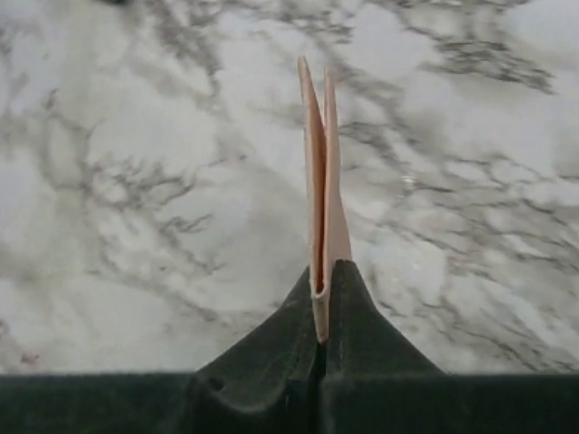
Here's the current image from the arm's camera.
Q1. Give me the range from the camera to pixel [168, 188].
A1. 14.7 inches

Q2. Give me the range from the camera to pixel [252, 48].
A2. 14.7 inches

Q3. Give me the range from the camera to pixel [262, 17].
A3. 14.8 inches

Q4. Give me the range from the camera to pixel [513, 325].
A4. 10.7 inches

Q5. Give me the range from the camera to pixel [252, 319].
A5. 13.0 inches

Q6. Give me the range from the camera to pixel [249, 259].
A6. 13.4 inches

